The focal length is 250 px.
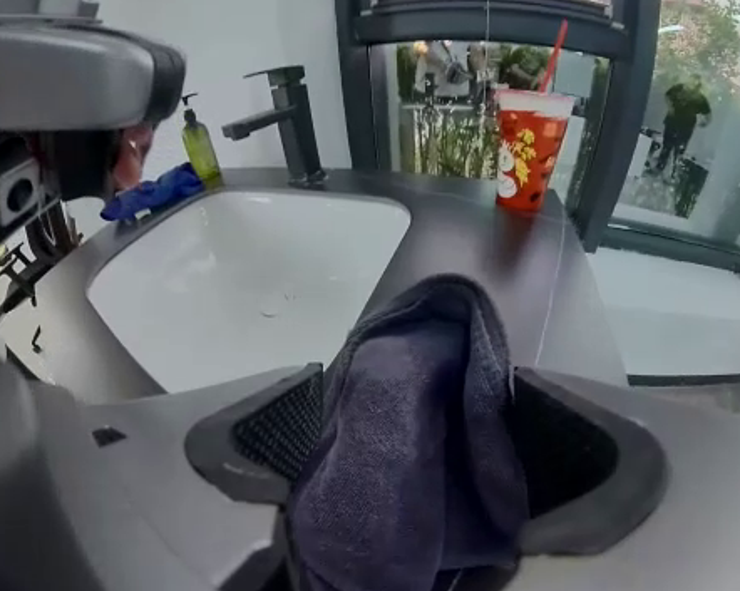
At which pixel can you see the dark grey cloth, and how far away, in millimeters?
[411, 369], 94 millimeters

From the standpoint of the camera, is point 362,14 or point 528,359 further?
point 362,14

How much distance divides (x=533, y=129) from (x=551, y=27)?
20.28 inches

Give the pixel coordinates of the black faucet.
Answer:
(278, 123)

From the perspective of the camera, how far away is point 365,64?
1.875 feet

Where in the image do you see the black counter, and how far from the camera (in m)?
(541, 267), 0.192 m

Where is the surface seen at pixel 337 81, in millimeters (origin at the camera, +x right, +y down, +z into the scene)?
(-111, -565, 537)

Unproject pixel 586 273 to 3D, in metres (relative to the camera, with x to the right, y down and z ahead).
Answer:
(0.193, -0.012, 0.177)

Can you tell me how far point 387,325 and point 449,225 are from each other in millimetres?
188

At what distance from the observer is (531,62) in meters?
0.43

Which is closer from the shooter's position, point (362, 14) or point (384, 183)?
point (384, 183)

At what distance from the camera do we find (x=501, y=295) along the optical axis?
18.1cm

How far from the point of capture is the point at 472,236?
23.4 cm

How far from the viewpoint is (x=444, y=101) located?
628 mm

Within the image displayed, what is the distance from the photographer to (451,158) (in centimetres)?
76.7

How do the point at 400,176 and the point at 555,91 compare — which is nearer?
the point at 400,176

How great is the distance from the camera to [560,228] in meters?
0.22

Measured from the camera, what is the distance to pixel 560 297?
168 millimetres

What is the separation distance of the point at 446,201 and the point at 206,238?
13.38 inches

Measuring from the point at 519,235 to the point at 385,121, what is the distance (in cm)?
77.1
